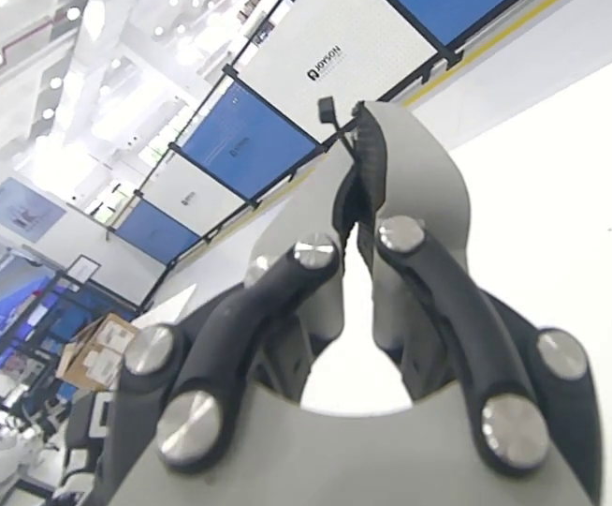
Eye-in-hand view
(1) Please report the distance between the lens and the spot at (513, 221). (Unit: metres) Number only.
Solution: 0.41
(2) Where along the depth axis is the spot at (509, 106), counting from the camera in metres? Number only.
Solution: 1.63
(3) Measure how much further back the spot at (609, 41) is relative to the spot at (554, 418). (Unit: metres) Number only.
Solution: 1.23
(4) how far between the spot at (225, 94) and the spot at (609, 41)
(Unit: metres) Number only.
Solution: 2.63
